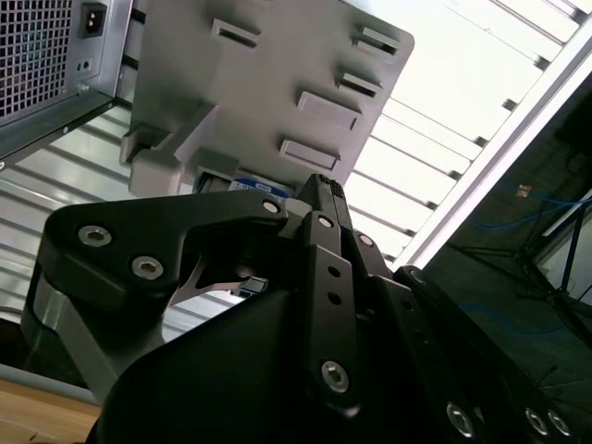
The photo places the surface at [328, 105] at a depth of 12.8 inches.
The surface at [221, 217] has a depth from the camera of 4.0 inches.
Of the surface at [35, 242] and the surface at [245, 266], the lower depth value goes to the surface at [245, 266].
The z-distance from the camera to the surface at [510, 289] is 58.6 inches.
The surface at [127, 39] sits 12.4 inches from the camera.
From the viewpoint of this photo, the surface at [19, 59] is 8.5 inches away.
